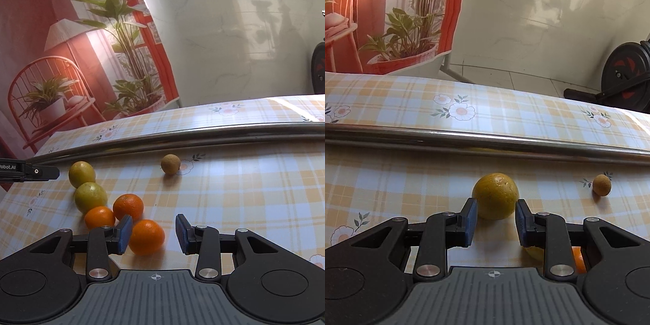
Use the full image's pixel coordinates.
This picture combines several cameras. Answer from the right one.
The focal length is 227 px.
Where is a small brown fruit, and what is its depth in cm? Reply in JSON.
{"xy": [601, 184], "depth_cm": 26.8}
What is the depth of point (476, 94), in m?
0.362
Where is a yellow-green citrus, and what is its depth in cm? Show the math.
Position in the image: (495, 196)
Endpoints: (488, 174), (503, 219)
Size in pixels = √((503 − 488)² + (219 − 174)²) = 47 px
Actual size ≈ 4.5 cm
Depth = focal length × actual size ÷ size in pixels = 227 × 4.5 ÷ 47 = 21.7 cm
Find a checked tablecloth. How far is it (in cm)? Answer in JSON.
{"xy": [377, 182], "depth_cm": 21.9}
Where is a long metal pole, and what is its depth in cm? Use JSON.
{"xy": [468, 142], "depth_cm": 25.5}
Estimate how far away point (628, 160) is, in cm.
31.5
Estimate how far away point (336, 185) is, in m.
0.200
